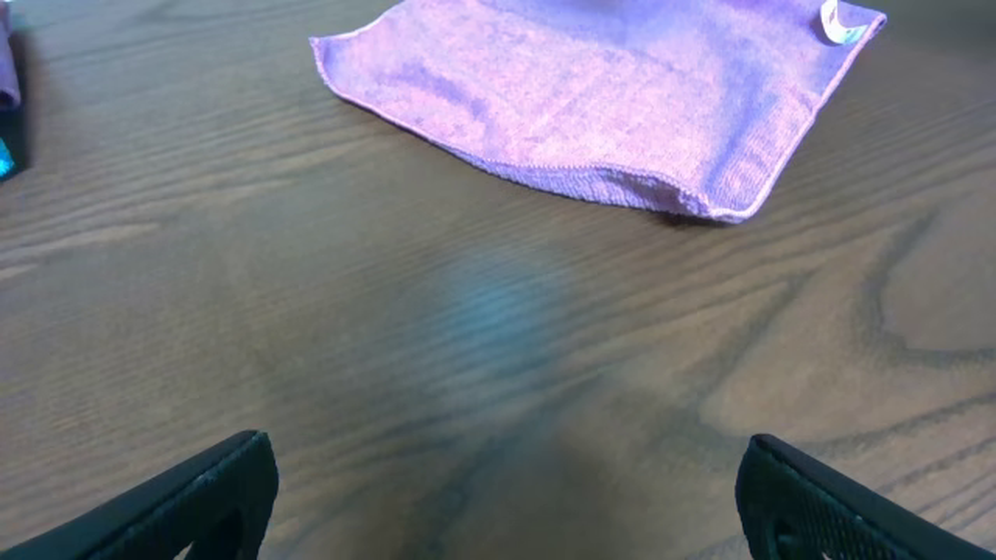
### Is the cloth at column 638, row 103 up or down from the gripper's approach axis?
up

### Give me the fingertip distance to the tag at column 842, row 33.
approx 37.8cm

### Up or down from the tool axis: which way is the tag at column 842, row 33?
up

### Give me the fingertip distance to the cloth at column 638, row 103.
approx 25.9cm

